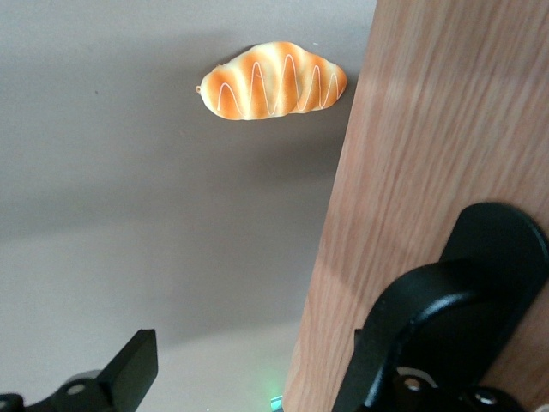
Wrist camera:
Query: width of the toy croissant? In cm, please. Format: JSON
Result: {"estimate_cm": 5.9}
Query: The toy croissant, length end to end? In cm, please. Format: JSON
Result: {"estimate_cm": 13.3}
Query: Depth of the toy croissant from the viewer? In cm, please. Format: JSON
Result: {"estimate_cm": 27.5}
